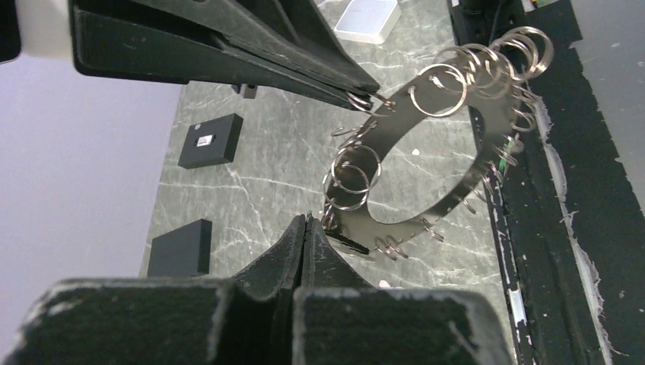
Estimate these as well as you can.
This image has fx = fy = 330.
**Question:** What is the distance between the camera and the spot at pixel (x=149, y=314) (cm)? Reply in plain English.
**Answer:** The estimated depth of the spot at pixel (x=149, y=314) from the camera is 3 cm.

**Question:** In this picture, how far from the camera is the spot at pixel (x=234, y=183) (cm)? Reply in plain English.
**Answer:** The distance from the camera to the spot at pixel (x=234, y=183) is 63 cm.

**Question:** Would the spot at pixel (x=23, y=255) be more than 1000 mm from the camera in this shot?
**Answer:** Nope.

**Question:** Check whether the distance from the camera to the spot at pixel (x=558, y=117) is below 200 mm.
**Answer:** Nope.

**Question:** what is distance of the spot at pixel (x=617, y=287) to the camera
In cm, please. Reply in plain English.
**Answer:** The camera is separated from the spot at pixel (x=617, y=287) by 28 cm.

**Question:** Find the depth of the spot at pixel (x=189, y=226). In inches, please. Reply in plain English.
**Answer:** The estimated depth of the spot at pixel (x=189, y=226) from the camera is 25 in.

